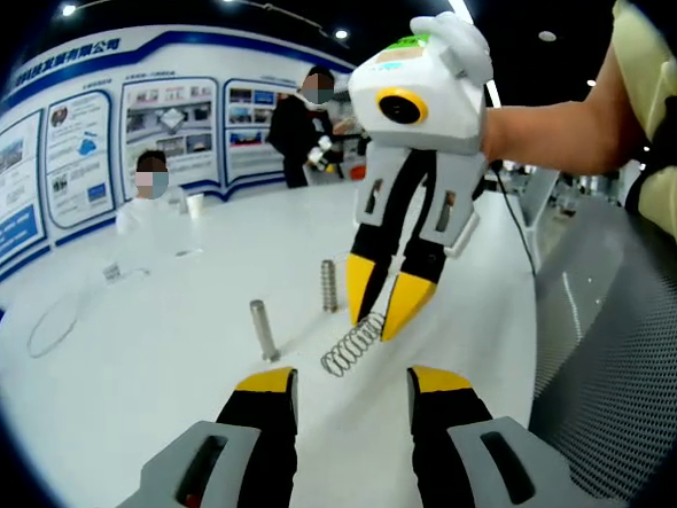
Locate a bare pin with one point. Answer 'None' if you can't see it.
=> (262,330)
